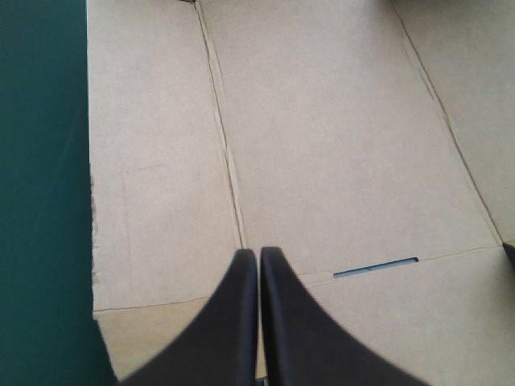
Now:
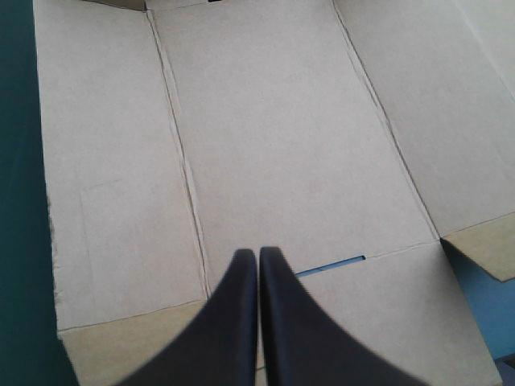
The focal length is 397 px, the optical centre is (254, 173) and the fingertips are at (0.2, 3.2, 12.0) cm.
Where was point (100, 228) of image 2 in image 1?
[141, 212]
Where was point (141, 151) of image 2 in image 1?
[184, 138]
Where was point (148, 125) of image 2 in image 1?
[192, 113]
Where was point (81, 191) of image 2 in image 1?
[124, 174]
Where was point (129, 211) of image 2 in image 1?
[171, 196]
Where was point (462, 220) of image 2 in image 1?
out of view
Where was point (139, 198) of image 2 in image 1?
[180, 184]
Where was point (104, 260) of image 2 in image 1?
[143, 243]
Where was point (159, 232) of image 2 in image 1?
[199, 219]
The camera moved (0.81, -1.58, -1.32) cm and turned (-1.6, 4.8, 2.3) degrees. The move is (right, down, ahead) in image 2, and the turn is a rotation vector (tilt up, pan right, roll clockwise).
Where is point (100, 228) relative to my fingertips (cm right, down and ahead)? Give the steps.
Same point in image 1: (141, 212)
Lens distortion: small
Without the rotation = (141, 212) rotated by (1.6, -4.8, -2.3) degrees = (106, 207)
Shift in y = 207 − 228 = -21 px
Pixels from centre = 207 − 173 = 34 px
Depth = (focal length × move down − pixels from centre × move ahead) / shift = (397 × (-1.58) − 34 × (-1.32)) / (-21) = (-627.26 − (-44.88)) / (-21) = -582.38 / (-21) = 27.7 cm
Right of the camera = (x − centre x) × depth / focal length = (100 − 254) × 27.7 / 397 = -10.7 cm
Down from the camera = (y − centre y) × depth / focal length = (228 − 173) × 27.7 / 397 = 3.8 cm
From the fingertips = (right, down, depth) − fingertips = (-10.7, 3.8, 27.7) − (0.2, 3.2, 12.0) = (-10.9, 0.6, 15.7) cm
Between the fingers? no
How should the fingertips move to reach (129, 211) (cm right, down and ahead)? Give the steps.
Same point in image 1: (171, 196)
Lens distortion: small
Without the rotation = (171, 196) rotated by (1.6, -4.8, -2.3) degrees = (137, 189)
Shift in y = 189 − 211 = -22 px
Pixels from centre = 189 − 173 = 16 px
Depth = (focal length × move down − pixels from centre × move ahead) / shift = (397 × (-1.58) − 16 × (-1.32)) / (-22) = (-627.26 − (-21.12)) / (-22) = -606.14 / (-22) = 27.6 cm
Right of the camera = (x − centre x) × depth / focal length = (129 − 254) × 27.6 / 397 = -8.7 cm
Down from the camera = (y − centre y) × depth / focal length = (211 − 173) × 27.6 / 397 = 2.6 cm
From the fingertips = (right, down, depth) − fingertips = (-8.7, 2.6, 27.6) − (0.2, 3.2, 12.0) = (-8.9, -0.6, 15.6) cm
Between the fingers? no
